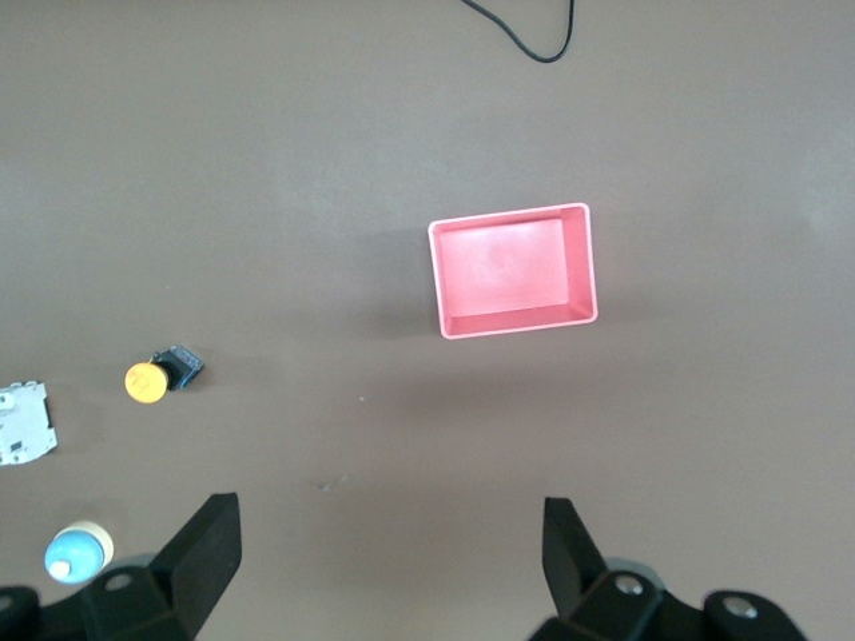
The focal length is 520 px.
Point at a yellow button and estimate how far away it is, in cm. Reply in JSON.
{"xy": [147, 381], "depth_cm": 48.1}
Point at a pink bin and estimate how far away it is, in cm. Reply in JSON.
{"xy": [512, 270], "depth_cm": 53.5}
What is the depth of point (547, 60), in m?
0.50
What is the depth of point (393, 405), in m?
0.56
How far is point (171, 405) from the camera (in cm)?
56.5
